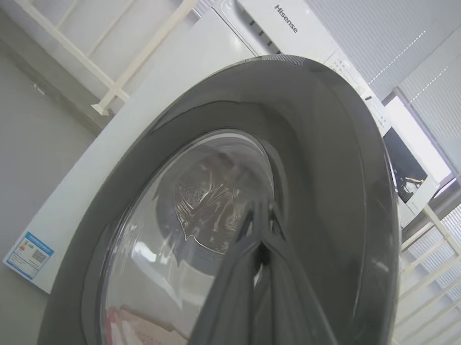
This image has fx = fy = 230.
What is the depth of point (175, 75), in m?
0.40
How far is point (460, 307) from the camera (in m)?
1.58
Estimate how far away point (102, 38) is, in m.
1.04
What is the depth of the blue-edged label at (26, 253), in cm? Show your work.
True span ≈ 6.7 cm
Endpoints: (17, 246), (42, 266)
Span in pixels = sqrt((42 - 17)^2 + (266 - 246)^2) = 32 px
Depth = focal length * true span / span in pixels = 230 * 6.7 / 32 = 48.2 cm
